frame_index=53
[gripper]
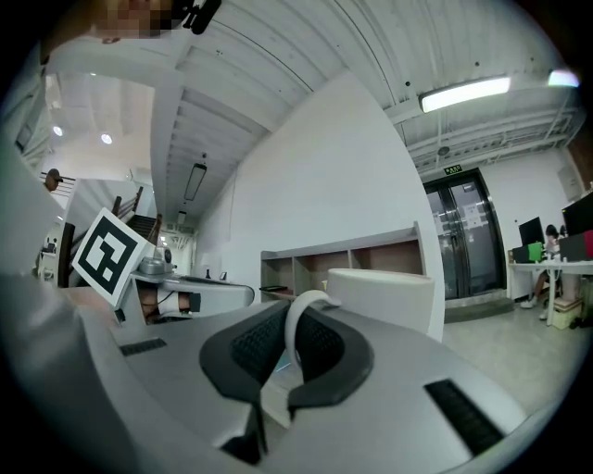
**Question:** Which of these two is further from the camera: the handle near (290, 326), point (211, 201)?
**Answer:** point (211, 201)

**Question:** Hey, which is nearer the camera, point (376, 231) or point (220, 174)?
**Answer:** point (376, 231)

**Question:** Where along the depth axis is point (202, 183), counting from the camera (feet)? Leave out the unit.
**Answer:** 8.0

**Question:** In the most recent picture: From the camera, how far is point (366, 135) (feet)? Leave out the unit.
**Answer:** 2.2

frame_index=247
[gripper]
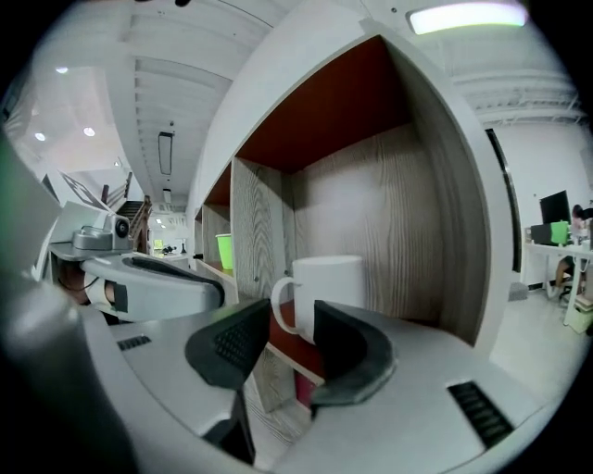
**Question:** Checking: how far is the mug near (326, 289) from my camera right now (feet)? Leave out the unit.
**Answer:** 0.4

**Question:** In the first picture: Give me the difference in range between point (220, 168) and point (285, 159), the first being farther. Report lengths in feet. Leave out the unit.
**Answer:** 3.2

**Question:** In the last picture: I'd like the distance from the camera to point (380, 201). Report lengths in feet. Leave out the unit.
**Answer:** 0.6

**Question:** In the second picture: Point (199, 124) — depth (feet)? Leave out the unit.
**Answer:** 4.9

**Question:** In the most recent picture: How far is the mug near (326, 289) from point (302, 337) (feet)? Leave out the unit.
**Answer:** 0.2

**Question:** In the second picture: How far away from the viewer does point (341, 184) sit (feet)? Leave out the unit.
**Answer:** 0.7

